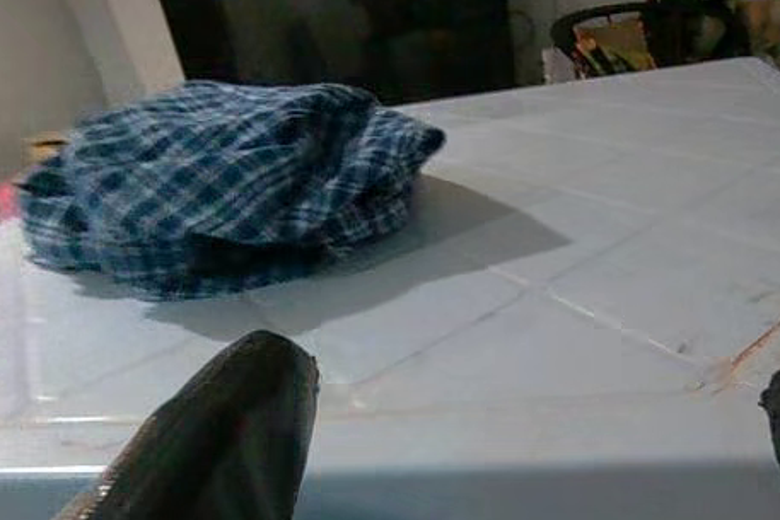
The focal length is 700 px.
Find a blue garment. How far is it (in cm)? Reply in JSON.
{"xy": [202, 190], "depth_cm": 35.7}
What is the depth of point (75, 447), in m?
0.252
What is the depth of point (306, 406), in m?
0.097
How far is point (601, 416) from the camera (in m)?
0.230
